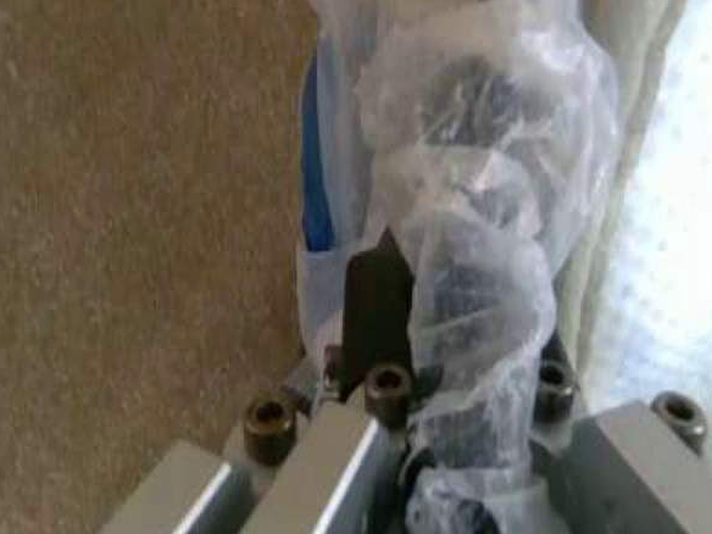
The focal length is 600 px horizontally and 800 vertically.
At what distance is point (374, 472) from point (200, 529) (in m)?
0.027

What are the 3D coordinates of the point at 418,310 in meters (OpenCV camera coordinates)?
(0.011, 0.006, 0.108)

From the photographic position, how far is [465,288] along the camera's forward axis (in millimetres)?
105

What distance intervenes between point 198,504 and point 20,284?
31.9 centimetres

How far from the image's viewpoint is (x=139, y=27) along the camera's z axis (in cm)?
36.9

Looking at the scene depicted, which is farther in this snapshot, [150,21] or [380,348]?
[150,21]

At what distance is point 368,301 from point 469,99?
0.113 ft

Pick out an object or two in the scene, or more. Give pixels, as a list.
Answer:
- clear plastic bag (474, 168)

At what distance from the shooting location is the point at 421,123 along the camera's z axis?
0.115m

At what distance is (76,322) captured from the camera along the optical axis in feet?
1.151

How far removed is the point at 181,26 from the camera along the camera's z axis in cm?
37.2

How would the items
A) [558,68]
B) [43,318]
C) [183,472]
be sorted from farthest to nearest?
[43,318]
[558,68]
[183,472]

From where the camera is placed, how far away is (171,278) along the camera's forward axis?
0.360 m

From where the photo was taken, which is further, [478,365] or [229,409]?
[229,409]

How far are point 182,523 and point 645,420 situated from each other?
0.068 metres

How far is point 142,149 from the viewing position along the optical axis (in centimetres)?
36.3

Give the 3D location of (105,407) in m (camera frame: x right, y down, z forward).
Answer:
(-0.145, 0.061, 0.349)

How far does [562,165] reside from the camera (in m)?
0.111
